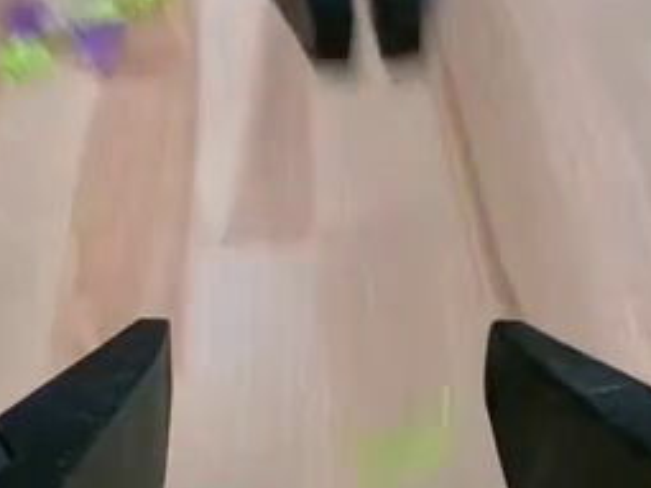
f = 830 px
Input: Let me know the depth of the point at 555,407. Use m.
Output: Maybe 0.089 m.
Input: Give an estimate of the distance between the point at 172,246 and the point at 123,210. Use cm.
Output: ~2.6 cm
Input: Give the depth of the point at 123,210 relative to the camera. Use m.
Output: Somewhere near 0.291 m.
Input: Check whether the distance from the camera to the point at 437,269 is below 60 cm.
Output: Yes.
